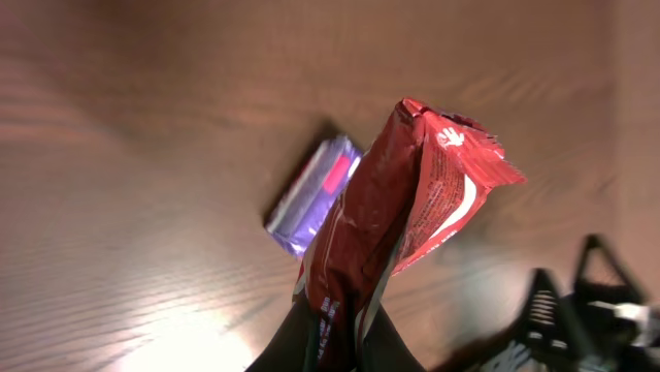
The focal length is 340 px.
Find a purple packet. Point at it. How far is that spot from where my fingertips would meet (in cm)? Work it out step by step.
Where the fingertips would meet: pixel (329, 305), depth ≈ 9.5 cm
Purple packet: pixel (299, 215), depth ≈ 31.2 cm
Forward = object depth - fingertip depth = 31.2 - 9.5 = 21.7 cm
Right of the fingertips ≈ -3.0 cm
Down from the fingertips ≈ -0.7 cm
Total distance = sqrt(forward^2 + right^2 + down^2) = sqrt(21.7^2 + (-3.0)^2 + (-0.7)^2) = 21.9 cm
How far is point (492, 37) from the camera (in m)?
0.508
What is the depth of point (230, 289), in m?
0.335
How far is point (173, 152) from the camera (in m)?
0.303
